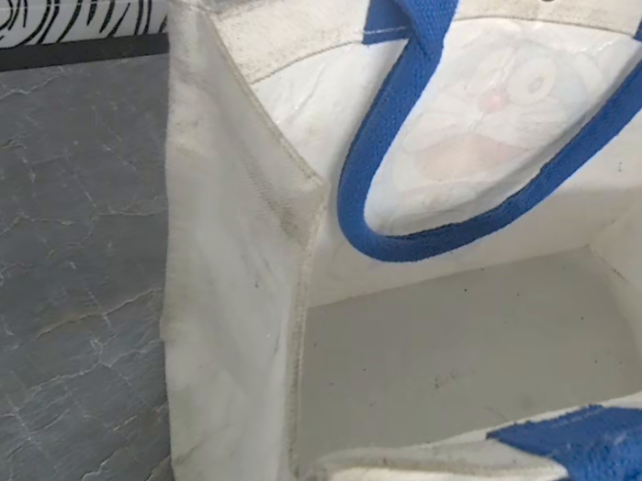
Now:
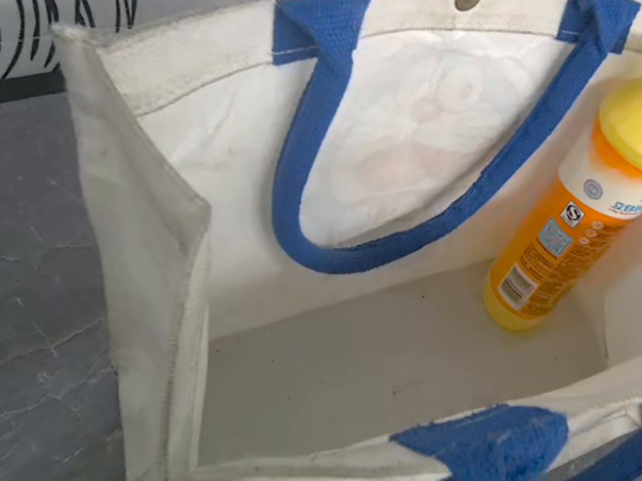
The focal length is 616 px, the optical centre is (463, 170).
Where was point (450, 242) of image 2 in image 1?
[499, 238]
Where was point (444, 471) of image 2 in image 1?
[560, 472]
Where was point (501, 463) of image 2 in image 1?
[618, 465]
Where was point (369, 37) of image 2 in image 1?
[458, 21]
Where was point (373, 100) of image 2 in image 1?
[446, 87]
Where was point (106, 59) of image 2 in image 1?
[218, 26]
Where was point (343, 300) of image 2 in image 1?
[386, 289]
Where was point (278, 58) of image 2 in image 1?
[369, 37]
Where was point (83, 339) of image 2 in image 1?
[134, 308]
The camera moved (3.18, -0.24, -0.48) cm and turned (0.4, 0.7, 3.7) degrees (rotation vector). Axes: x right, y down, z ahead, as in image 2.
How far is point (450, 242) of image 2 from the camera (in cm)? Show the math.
Match in image 1: (499, 238)
Lens distortion: small
Without the rotation = (499, 238) rotated by (-0.4, -0.7, -3.7) degrees = (496, 240)
Parallax in x = 496 − 450 = 46 px
Pixels from centre = 496 − 463 = 33 px
Depth = (focal length × move right − pixels from centre × move ahead) / parallax = (616 × 3.18 − 33 × (-0.48)) / 46 = (1958.88 − (-15.84)) / 46 = 1974.72 / 46 = 42.9 cm
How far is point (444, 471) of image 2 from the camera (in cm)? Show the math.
Match in image 1: (560, 472)
Lens distortion: small, but non-square pixels can throw off triangulation
Depth ≈ 15.1 cm
